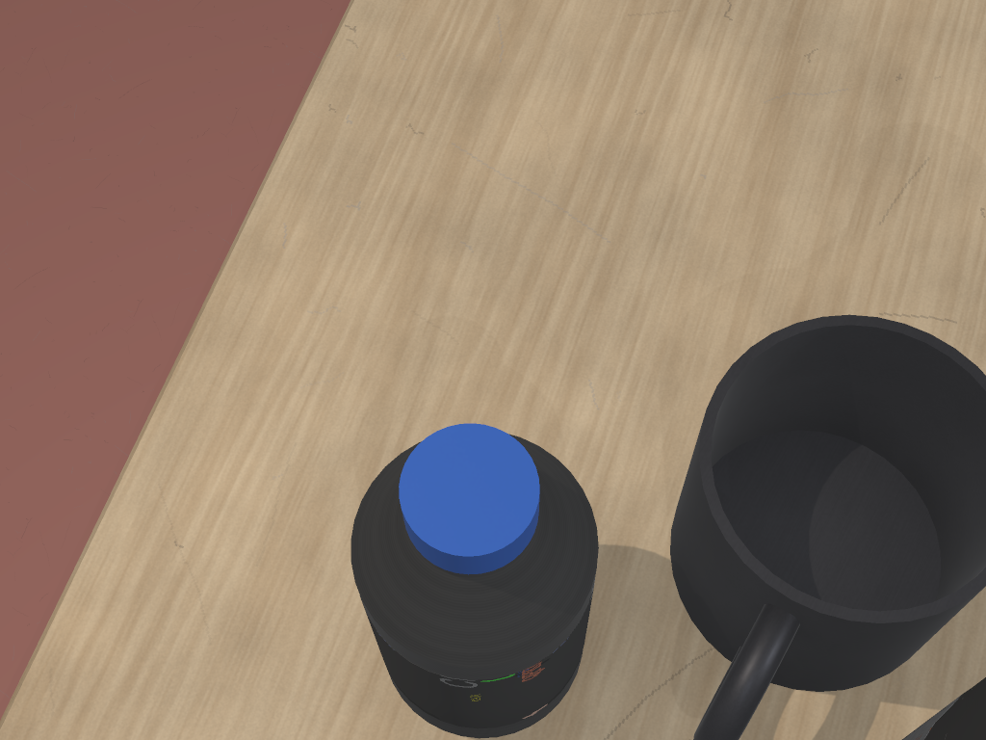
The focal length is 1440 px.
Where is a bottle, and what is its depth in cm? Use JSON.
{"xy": [477, 578], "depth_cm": 31.4}
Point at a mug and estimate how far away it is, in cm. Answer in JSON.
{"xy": [831, 509], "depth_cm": 43.0}
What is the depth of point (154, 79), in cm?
136.5
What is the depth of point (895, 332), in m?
0.375
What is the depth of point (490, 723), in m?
0.388
